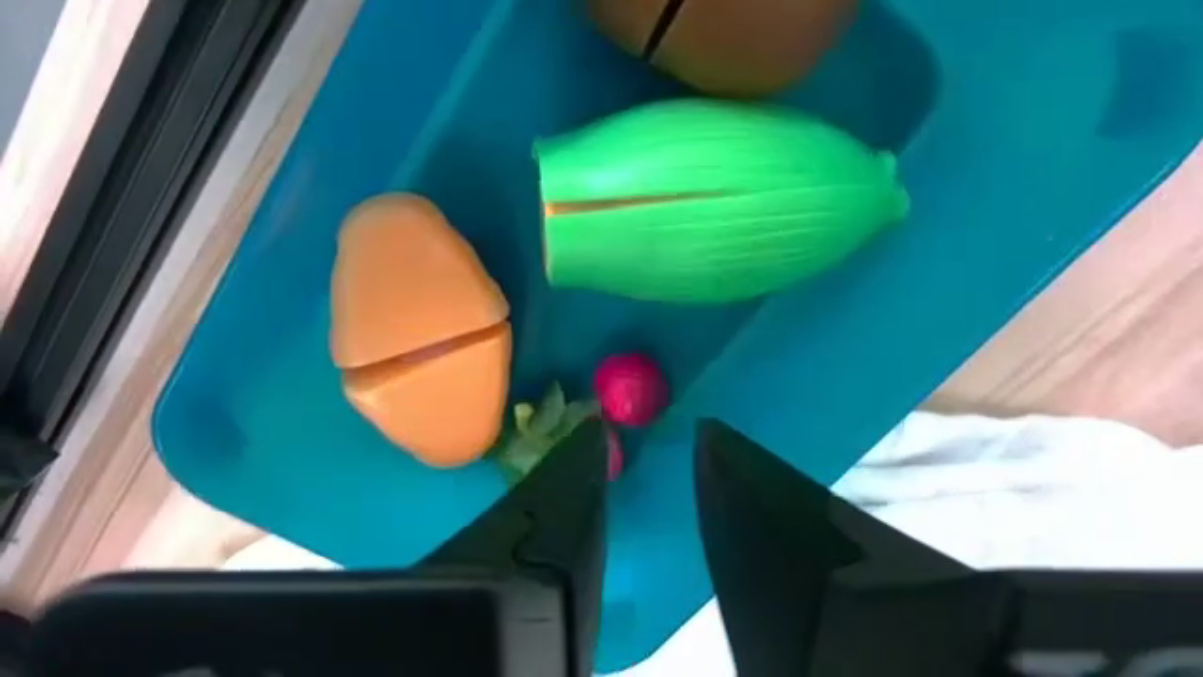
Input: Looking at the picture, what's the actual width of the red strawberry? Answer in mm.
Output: 23 millimetres
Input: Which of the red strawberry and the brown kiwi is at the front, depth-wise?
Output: the brown kiwi
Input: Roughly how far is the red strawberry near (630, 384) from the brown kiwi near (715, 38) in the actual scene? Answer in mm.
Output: 98 millimetres
